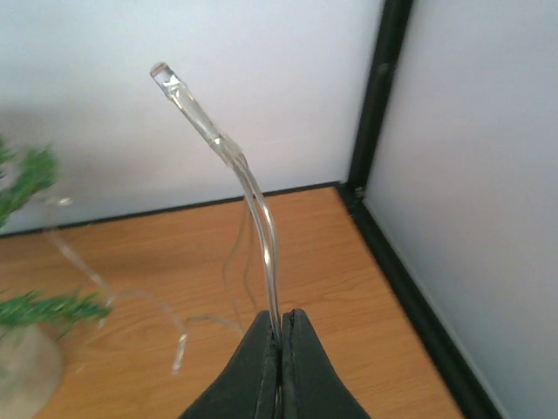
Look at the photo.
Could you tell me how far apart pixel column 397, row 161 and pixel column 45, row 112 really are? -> 18.2 in
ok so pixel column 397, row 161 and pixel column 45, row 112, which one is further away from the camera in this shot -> pixel column 397, row 161
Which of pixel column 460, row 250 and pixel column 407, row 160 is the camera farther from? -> pixel column 407, row 160
